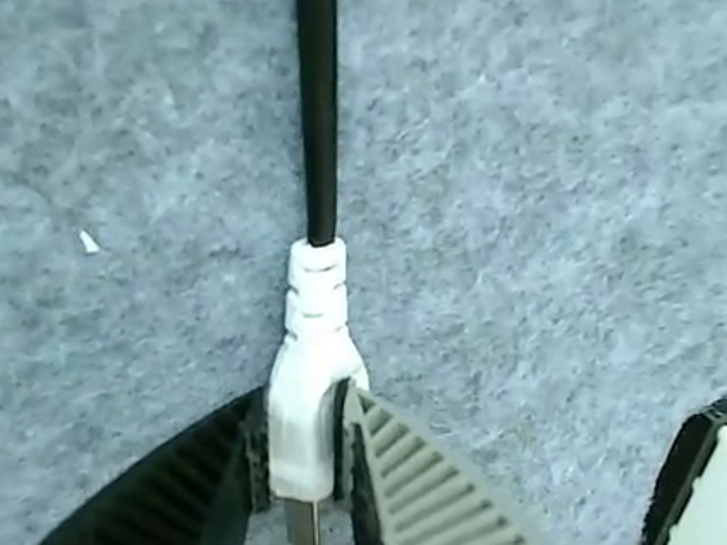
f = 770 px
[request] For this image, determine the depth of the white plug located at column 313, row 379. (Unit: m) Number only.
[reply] 0.121
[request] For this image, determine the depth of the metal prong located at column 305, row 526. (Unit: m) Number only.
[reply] 0.138
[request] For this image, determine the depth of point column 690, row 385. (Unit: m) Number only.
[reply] 0.174
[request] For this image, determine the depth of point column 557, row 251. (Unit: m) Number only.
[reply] 0.139
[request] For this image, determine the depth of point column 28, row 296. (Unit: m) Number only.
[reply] 0.104
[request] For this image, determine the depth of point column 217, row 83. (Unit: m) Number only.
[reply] 0.101
